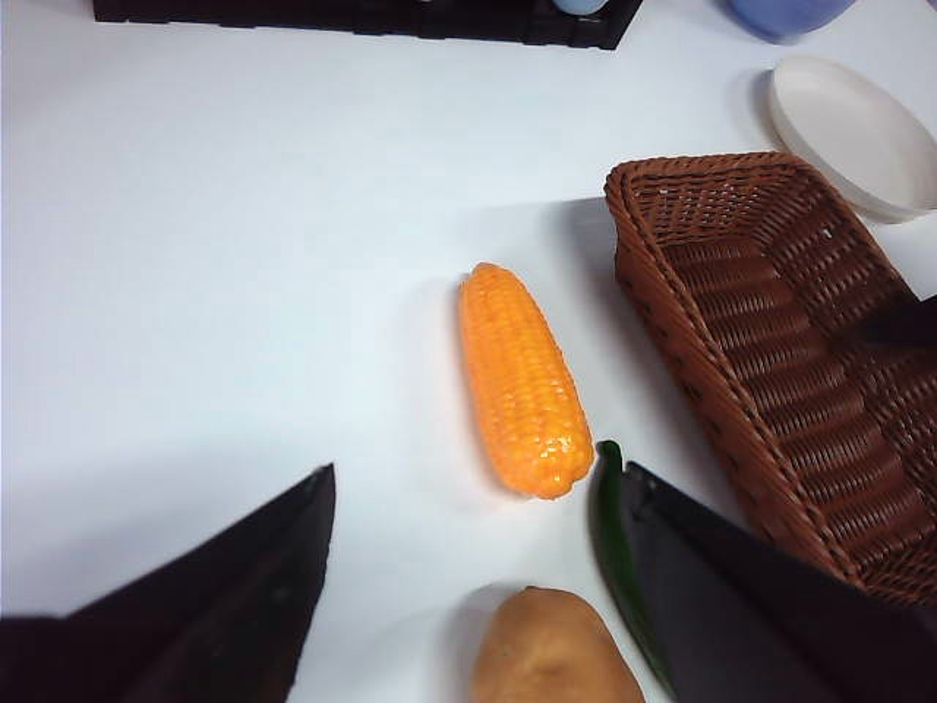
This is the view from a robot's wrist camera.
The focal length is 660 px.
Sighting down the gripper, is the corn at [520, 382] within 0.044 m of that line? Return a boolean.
false
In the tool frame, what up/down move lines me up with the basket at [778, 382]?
The gripper should go 9.1 cm down.
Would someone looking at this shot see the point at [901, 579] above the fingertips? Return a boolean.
False.
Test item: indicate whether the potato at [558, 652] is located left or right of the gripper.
Hmm, right.
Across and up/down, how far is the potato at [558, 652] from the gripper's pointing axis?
Move the gripper 2.8 cm right and 11.3 cm down.
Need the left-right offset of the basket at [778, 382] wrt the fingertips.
Around 18.5 cm right.
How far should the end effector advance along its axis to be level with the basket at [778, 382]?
26.7 cm from the fingertips.
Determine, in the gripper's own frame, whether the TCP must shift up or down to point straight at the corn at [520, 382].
In the gripper frame, pointing straight at the corn at [520, 382] requires the gripper to move down.
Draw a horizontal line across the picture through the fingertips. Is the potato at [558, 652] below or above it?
The potato at [558, 652] appears below the fingertips in the picture.
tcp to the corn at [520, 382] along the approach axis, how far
17.8 cm or so.
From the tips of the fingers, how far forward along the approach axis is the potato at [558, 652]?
7.2 cm in the pointing direction.
